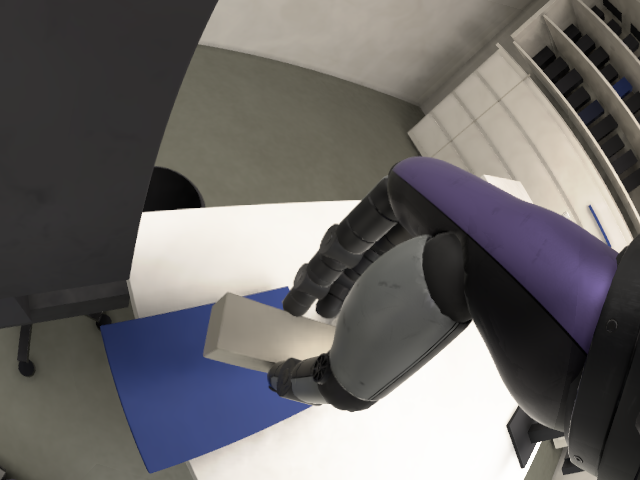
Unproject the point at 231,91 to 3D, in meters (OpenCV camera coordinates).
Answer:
(-0.571, -0.957, 1.933)

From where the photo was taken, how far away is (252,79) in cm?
213.1

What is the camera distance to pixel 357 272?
301 millimetres

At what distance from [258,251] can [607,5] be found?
3.943 meters

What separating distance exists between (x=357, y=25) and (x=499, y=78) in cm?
128.7

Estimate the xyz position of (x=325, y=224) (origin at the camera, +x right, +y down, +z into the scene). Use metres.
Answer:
(0.011, -0.031, 0.668)

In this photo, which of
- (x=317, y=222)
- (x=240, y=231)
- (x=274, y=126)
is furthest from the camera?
(x=274, y=126)

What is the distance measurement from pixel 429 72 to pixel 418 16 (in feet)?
3.070

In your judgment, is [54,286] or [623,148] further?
[623,148]

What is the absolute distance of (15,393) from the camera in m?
0.642

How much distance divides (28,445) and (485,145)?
331.2cm

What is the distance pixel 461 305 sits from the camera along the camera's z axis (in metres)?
0.117

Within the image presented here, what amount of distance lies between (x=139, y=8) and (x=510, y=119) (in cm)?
287.0

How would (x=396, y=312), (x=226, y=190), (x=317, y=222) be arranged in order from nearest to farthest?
(x=396, y=312) → (x=317, y=222) → (x=226, y=190)

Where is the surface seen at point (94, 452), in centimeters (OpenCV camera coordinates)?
(-70.8, 66.7, 71.5)

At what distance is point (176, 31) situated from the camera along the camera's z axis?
0.117m

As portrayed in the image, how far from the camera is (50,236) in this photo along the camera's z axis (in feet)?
0.642

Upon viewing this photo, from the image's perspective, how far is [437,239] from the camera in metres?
0.131

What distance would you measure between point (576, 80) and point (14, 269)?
3.710 m

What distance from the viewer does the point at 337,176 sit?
209.7 cm

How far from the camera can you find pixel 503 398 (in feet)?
2.423

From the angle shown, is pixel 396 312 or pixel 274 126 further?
pixel 274 126

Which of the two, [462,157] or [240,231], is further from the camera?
[462,157]
